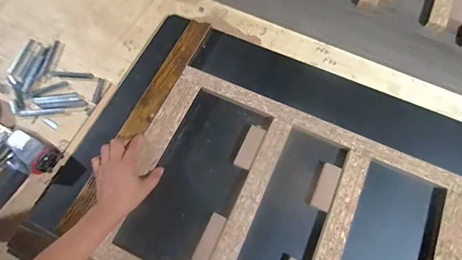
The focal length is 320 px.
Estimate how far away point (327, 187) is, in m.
0.55
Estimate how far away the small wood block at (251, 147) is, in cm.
58.3
